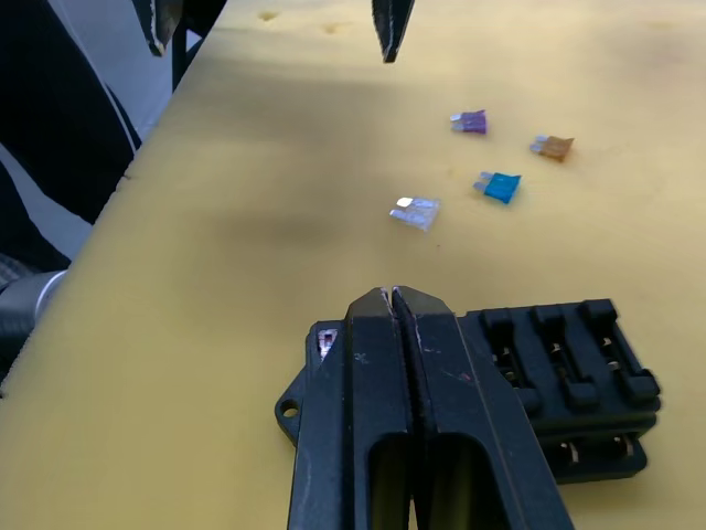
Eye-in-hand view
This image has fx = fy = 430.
[request] What is the distance between the camera and the brown fuse at pixel (551, 145)? Tell me briefly.
[reply] Roughly 225mm.
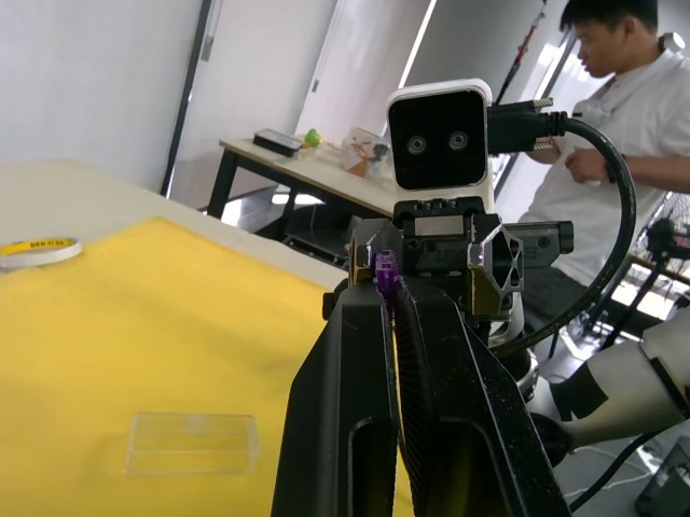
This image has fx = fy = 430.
[request] What is the distance between the camera and the spot at (122, 246)? Tell me briefly.
[reply] Roughly 562mm.
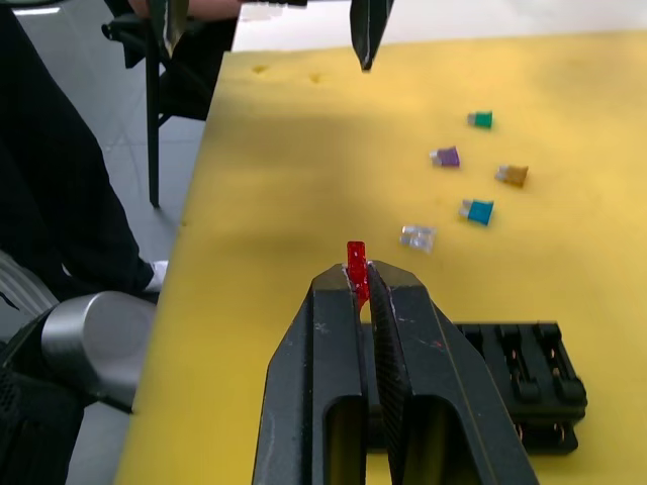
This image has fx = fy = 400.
[request] What is the distance between the camera and the red fuse at pixel (355, 256)? Tell me briefly.
[reply] Roughly 104mm.
